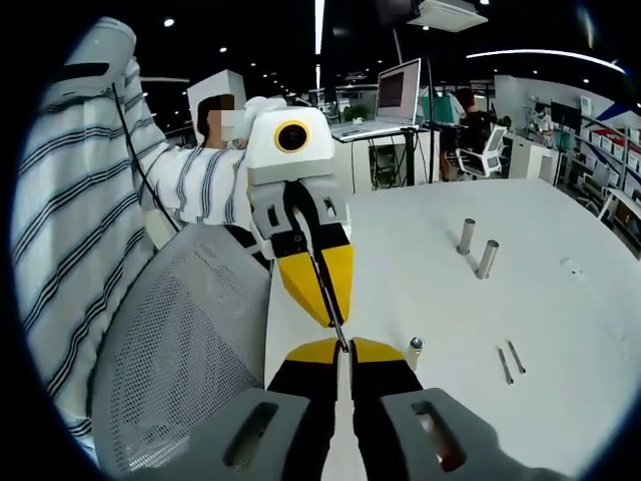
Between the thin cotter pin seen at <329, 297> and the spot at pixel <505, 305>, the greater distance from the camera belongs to the spot at pixel <505, 305>.
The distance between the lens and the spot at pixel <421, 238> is 38.7cm.
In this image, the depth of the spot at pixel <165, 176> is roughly 22.2cm.
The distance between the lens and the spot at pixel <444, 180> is 215.5cm.
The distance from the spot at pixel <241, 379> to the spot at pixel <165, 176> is 29.7cm.
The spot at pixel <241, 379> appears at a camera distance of 21.5cm.
